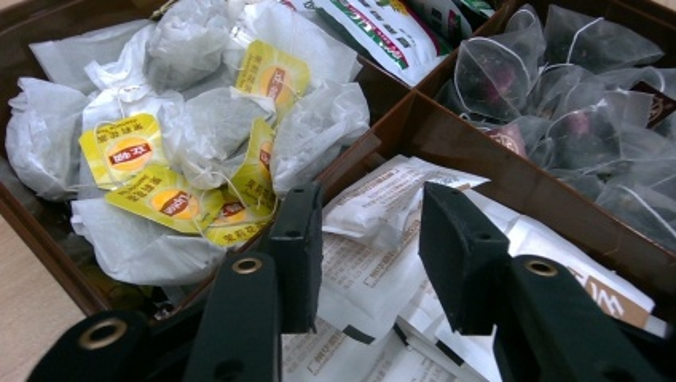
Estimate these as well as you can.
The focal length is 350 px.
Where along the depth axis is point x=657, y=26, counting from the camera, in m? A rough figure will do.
About 0.17 meters.

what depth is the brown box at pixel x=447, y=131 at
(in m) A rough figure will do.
About 0.14 meters.

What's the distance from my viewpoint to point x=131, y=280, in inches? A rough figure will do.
About 4 inches.

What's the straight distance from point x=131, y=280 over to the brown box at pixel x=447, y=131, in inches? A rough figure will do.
About 5 inches.

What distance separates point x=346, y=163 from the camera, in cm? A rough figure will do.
About 13 centimeters.

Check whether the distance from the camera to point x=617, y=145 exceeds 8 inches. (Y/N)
N.

